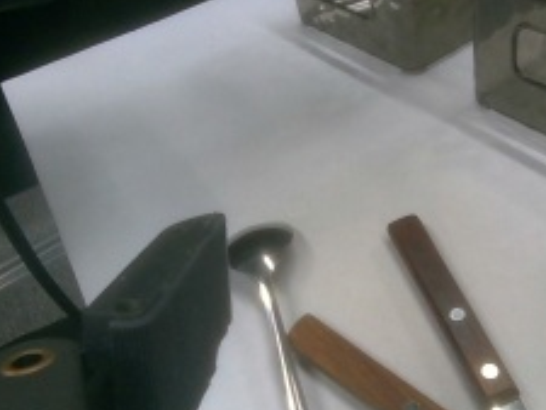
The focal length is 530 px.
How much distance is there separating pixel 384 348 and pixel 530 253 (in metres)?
0.079

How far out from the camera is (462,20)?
1.127 feet

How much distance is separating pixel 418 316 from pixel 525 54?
0.148 metres

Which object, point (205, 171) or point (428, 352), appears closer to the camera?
point (428, 352)

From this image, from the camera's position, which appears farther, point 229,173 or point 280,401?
point 229,173

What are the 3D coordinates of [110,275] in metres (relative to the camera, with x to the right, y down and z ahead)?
(-0.082, 0.037, 0.287)

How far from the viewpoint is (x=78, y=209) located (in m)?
0.337

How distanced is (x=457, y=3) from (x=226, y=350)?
261mm

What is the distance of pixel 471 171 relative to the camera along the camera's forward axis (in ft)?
0.880

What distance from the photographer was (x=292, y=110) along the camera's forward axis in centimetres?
35.7

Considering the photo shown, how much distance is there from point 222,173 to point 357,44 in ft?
0.495

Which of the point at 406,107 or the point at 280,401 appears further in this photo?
the point at 406,107

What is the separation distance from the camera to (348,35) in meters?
0.394

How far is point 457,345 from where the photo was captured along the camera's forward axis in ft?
0.630

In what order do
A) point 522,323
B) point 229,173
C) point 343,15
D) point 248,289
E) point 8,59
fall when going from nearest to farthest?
point 522,323 → point 248,289 → point 229,173 → point 343,15 → point 8,59

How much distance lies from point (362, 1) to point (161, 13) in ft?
3.266

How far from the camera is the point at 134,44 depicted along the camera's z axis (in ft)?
1.648

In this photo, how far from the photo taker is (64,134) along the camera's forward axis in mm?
410

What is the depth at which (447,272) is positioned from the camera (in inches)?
8.44

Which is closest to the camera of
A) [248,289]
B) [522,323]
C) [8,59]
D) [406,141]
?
[522,323]

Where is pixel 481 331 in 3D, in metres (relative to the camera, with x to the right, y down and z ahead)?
(0.079, 0.048, 0.191)

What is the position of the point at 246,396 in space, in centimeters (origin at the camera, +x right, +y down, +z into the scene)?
(-1.0, 7.6, 21.2)

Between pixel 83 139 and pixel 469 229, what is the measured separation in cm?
28.3
